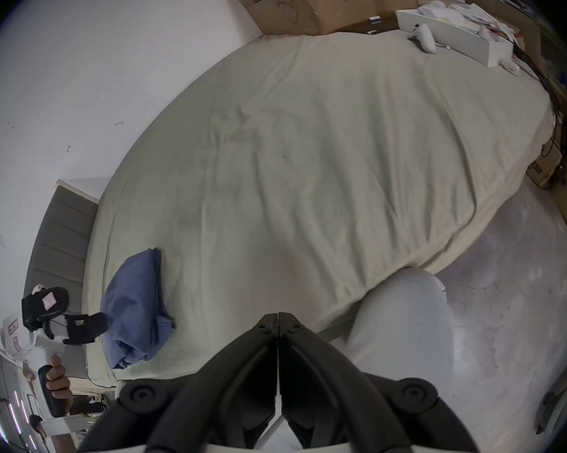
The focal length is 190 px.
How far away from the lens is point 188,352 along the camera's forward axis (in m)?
0.19

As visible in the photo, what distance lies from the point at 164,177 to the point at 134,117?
836 mm

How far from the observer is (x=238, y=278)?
0.20m

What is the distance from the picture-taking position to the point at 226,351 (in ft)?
0.22

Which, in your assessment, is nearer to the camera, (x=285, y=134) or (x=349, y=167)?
(x=349, y=167)

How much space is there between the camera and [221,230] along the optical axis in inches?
9.27

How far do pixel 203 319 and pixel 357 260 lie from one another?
0.18m

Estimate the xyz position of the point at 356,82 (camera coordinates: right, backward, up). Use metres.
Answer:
(0.117, -0.240, 0.230)

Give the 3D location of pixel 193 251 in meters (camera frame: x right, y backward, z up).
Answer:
(-0.124, -0.246, -0.033)

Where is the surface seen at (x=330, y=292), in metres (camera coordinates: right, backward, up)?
(0.041, -0.157, -0.056)

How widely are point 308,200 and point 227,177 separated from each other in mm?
135

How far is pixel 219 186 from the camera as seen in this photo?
269 mm

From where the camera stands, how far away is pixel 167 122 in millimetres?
606

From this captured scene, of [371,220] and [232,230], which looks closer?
[371,220]

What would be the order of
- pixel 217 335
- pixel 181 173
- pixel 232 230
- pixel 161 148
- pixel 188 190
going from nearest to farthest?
pixel 217 335
pixel 232 230
pixel 188 190
pixel 181 173
pixel 161 148

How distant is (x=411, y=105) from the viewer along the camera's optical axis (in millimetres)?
185

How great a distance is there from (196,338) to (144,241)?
9.53 inches

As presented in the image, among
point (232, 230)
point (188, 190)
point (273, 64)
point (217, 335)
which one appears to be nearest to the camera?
point (217, 335)

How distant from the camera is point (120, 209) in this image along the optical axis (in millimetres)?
492

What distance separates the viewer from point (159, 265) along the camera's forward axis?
26.9 cm

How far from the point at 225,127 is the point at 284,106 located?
0.12 metres

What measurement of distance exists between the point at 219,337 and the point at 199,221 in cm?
15.9
